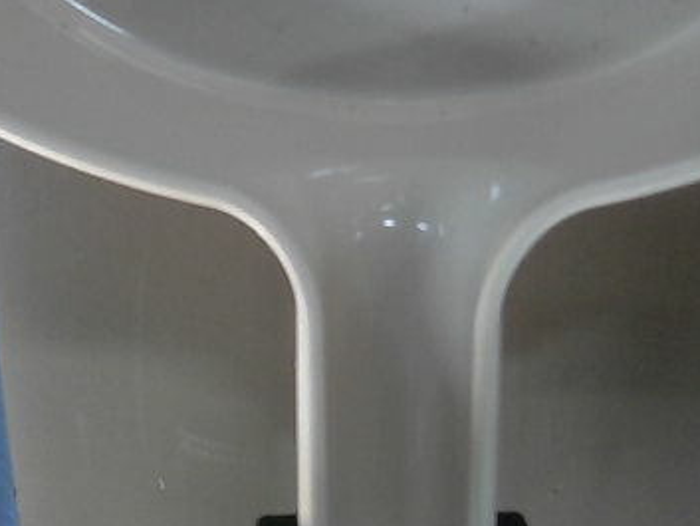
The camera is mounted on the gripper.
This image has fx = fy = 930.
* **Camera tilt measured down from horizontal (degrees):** 77
